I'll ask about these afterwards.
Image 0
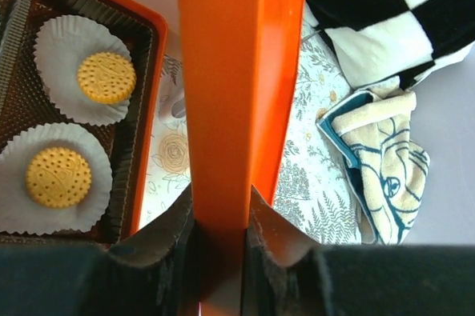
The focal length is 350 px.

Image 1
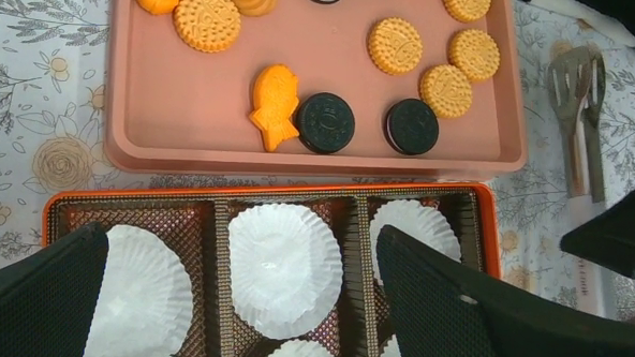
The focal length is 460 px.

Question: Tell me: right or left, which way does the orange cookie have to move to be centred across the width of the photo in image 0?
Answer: right

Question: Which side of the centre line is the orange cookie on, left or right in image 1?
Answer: right

